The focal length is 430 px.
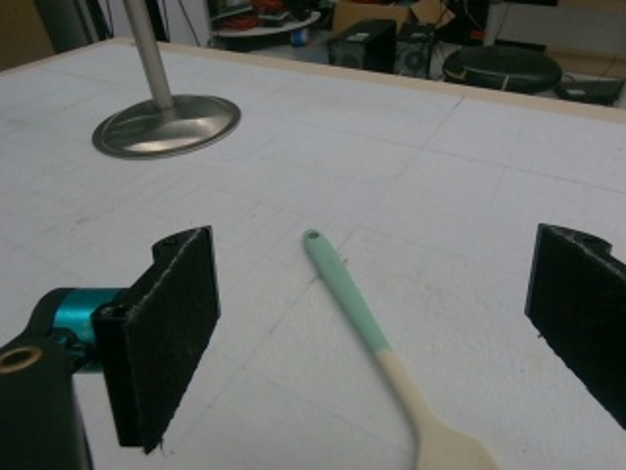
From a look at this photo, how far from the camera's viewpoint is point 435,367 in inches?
8.07

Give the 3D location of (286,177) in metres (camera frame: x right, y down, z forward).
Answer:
(-0.021, -0.047, 0.350)

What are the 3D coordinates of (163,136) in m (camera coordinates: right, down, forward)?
(-0.141, -0.094, 0.406)

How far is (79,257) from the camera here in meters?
0.29

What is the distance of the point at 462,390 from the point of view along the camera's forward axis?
19.5cm

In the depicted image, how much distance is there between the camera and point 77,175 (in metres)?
0.37

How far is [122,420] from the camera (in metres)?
0.07

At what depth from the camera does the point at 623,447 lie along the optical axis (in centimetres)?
17.0

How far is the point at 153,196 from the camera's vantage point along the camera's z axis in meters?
0.34

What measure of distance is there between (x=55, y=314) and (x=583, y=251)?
9.8 cm

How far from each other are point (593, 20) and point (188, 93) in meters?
1.75

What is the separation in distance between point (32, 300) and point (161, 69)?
0.818 ft

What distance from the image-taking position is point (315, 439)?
18.2cm

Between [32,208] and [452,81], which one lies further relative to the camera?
[452,81]

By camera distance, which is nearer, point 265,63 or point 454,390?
point 454,390

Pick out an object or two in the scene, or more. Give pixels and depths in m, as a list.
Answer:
- spoon [349,294]: 0.242 m

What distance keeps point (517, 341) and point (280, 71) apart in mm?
460

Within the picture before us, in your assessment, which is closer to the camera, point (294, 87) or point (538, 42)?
point (294, 87)
